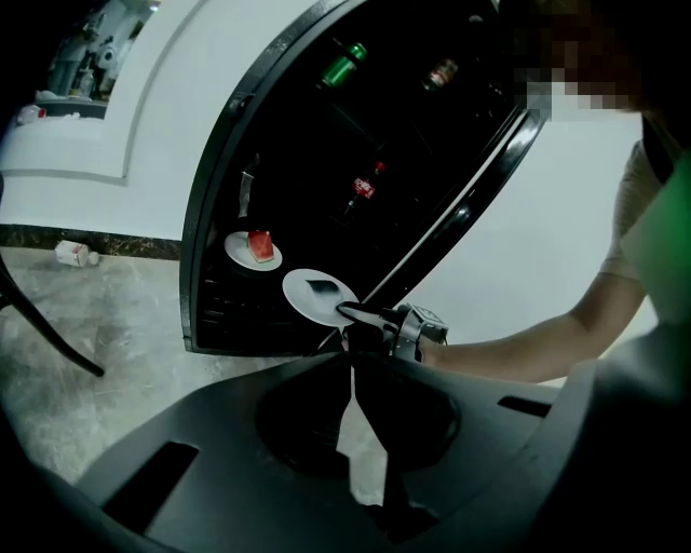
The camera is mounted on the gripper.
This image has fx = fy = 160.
Q: distance between point <474, 231> and the cola bottle at pixel <365, 191> (millimeters)?
Answer: 247 millimeters
